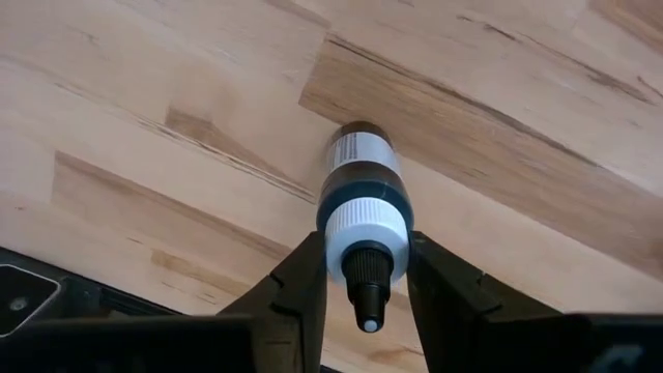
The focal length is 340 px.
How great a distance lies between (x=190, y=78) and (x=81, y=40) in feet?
0.187

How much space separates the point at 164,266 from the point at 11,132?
11.8cm

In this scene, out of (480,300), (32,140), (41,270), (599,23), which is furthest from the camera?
(41,270)

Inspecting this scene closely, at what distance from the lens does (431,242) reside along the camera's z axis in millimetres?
95

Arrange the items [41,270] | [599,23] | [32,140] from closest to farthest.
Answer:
1. [599,23]
2. [32,140]
3. [41,270]

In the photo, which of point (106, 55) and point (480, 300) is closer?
point (480, 300)

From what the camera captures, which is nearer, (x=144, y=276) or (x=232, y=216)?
(x=232, y=216)

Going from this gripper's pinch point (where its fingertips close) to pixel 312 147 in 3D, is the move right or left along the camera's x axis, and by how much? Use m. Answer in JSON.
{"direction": "left", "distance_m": 0.025}

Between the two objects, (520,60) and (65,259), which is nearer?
(520,60)

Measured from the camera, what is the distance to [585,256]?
0.697ft

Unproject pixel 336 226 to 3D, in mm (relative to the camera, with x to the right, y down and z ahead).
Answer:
(0, 12, 102)

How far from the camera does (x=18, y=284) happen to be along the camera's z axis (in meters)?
0.218

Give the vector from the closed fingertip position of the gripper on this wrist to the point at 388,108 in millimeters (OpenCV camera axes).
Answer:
(17, -60, 69)

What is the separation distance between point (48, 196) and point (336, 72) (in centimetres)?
19.9

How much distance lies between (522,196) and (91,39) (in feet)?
0.819

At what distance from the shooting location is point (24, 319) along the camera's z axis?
8.05 inches

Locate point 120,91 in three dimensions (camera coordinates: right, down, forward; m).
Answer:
(-0.118, -0.052, 0.181)

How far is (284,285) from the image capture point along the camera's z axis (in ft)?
0.228

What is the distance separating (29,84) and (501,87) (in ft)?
0.828

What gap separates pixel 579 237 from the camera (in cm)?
20.7

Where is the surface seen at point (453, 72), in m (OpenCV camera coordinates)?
(0.058, -0.058, 0.168)

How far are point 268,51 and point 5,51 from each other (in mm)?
140

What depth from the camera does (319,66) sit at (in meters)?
0.170

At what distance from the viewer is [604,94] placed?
0.170m

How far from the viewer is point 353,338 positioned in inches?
9.99

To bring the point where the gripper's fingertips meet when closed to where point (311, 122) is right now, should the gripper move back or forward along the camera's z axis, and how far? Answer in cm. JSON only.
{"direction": "forward", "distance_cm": 7.4}

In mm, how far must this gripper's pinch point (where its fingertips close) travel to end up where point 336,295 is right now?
140
